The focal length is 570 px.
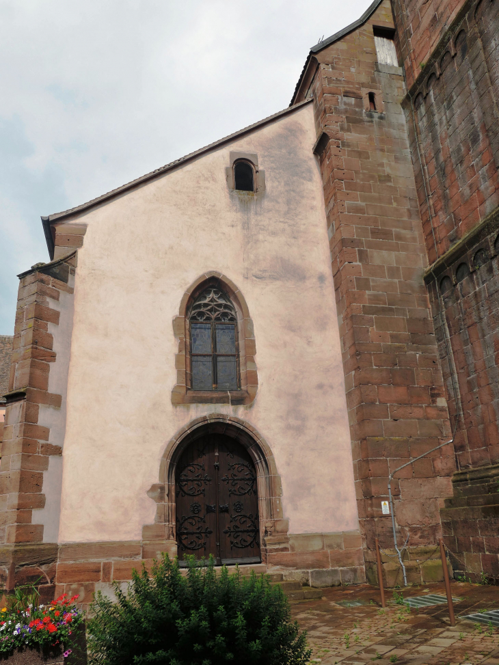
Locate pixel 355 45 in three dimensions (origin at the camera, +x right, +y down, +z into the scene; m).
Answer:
(2.20, -5.98, 11.86)

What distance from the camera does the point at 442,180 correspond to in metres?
10.2

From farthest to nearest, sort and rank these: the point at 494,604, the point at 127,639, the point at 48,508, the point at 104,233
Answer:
1. the point at 104,233
2. the point at 48,508
3. the point at 494,604
4. the point at 127,639

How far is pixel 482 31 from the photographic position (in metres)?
9.26

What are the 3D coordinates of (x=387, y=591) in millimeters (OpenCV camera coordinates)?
(1950, 3649, 8023)

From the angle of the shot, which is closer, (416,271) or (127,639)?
(127,639)

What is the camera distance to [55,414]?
859cm

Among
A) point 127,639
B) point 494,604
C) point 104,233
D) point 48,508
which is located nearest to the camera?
point 127,639

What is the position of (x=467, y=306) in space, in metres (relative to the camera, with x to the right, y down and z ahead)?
(3.50, -0.42, 9.12)

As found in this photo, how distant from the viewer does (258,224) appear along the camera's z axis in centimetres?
1072

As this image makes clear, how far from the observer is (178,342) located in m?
9.62

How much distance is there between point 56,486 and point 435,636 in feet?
18.1

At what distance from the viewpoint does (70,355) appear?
29.9 ft

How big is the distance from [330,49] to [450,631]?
1065cm

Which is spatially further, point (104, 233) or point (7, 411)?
point (104, 233)

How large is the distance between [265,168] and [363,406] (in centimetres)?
512

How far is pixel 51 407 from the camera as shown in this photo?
8.57 m

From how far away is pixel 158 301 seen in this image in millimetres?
9797

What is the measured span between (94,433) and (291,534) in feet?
11.3

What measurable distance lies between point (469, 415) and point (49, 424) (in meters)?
6.43

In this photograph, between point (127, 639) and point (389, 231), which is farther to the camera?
point (389, 231)

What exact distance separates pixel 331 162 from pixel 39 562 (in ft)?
27.3

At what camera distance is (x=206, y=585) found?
12.2 feet
